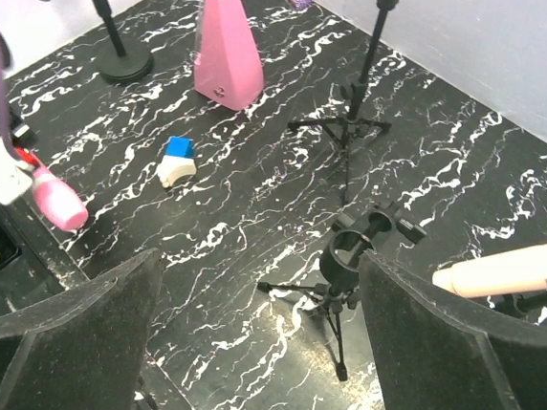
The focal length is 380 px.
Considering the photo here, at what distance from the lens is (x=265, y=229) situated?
57.9 centimetres

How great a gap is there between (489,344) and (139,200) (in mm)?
592

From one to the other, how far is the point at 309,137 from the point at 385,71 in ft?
0.734

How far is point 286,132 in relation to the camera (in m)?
0.664

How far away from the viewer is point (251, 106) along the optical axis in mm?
689

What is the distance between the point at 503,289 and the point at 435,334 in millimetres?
263

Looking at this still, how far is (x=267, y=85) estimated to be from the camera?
2.341 ft

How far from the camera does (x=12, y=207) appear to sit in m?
0.592

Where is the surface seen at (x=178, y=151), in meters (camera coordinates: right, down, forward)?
(-0.154, -0.086, 0.601)

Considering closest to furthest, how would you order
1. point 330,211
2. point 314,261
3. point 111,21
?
point 314,261
point 330,211
point 111,21

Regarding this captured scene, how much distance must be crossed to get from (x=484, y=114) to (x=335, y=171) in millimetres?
309

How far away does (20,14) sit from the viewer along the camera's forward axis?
708 mm

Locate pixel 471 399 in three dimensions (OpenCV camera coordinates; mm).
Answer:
(37, 36, 69)

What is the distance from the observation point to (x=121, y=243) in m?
0.564

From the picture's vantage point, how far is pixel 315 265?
21.83 inches

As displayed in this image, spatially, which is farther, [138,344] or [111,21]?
[111,21]

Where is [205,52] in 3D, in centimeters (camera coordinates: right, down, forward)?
(-11.2, -25.1, 61.3)

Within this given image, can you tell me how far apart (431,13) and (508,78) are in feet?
0.570

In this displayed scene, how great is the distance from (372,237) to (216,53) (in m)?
0.483

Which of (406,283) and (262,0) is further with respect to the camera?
(262,0)

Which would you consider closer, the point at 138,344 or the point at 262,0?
the point at 138,344

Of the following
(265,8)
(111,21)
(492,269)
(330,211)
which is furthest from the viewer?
(265,8)

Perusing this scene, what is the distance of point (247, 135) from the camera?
659mm
